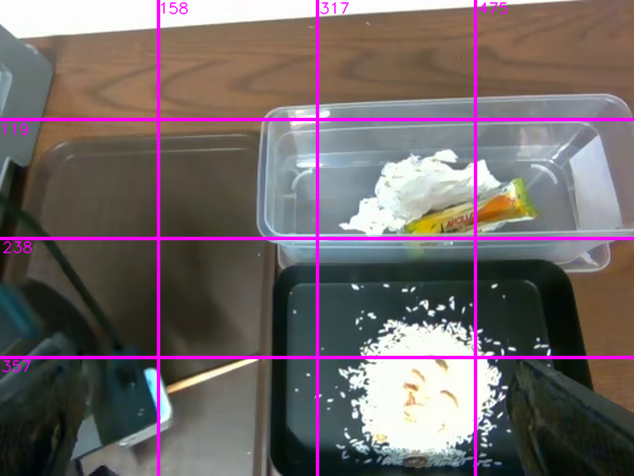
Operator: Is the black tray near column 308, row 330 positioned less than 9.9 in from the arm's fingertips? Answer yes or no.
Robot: no
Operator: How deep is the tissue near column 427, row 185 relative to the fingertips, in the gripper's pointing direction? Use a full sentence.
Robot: The gripper's remaining advance to be level with the tissue near column 427, row 185 is 13.8 in.
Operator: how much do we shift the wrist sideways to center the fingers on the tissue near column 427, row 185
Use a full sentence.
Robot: The side-to-side move that centers the gripper on the tissue near column 427, row 185 is 5.4 in right.
